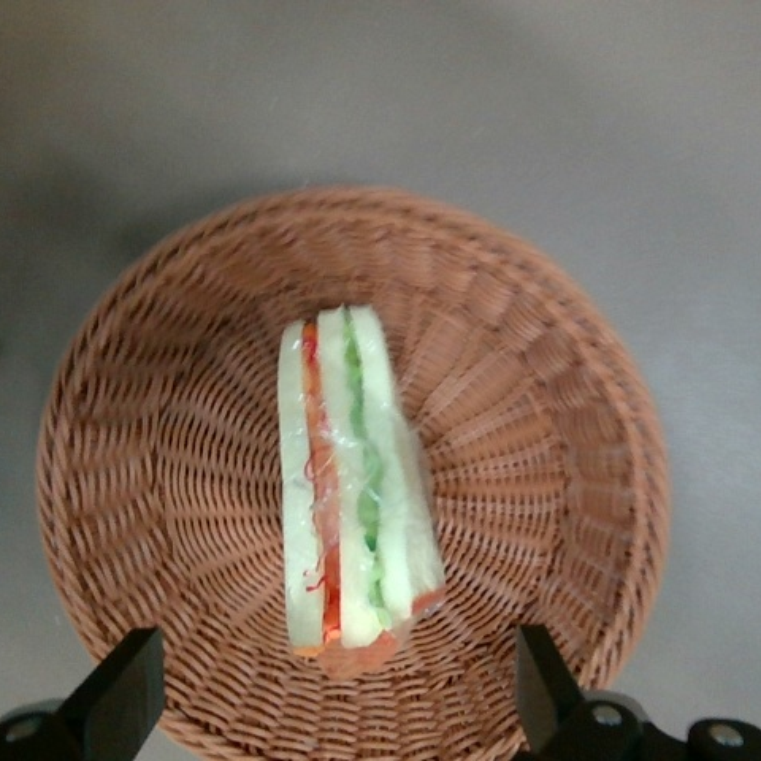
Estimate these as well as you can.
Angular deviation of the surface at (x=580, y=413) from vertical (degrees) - 31 deg
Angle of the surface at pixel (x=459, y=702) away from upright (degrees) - 45 deg
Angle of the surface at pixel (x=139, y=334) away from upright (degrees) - 34 deg
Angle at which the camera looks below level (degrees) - 81 deg
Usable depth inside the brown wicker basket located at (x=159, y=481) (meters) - 0.045 metres
